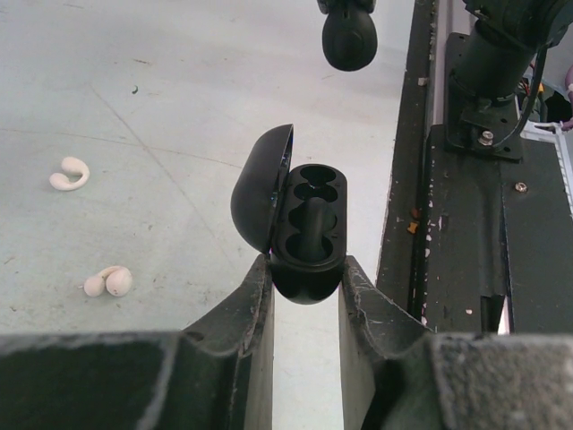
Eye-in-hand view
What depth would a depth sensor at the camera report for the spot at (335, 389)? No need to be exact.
Depth: 225 mm.

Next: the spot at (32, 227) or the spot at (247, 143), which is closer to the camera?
Should be the spot at (32, 227).

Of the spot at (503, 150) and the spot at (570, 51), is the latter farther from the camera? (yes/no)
Yes

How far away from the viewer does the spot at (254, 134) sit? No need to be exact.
347 mm from the camera.

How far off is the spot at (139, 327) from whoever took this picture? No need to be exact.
Its depth is about 245 mm.

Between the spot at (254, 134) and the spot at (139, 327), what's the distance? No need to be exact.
Roughly 185 mm in a straight line.

